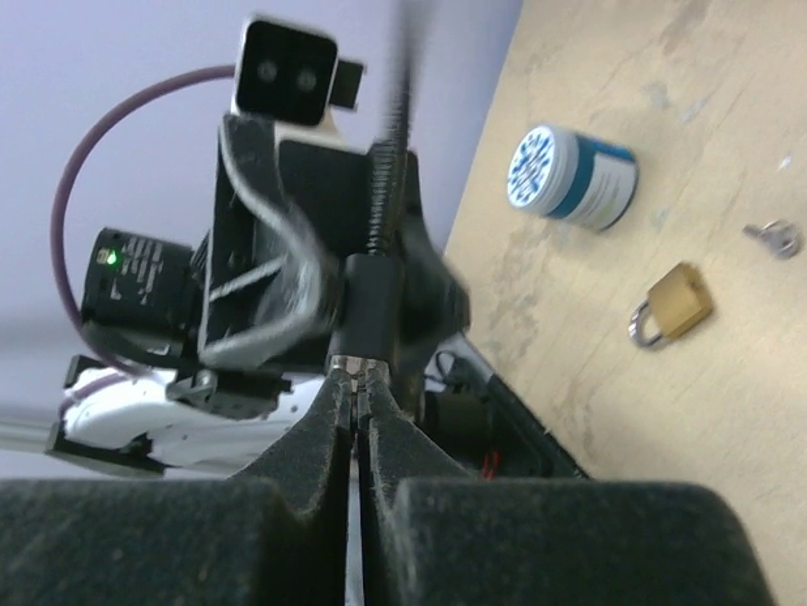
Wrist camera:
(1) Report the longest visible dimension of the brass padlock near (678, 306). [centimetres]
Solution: 6
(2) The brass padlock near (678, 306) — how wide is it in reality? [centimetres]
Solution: 4
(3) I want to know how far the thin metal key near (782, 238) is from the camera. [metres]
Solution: 0.29
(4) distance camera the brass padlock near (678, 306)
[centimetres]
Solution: 33
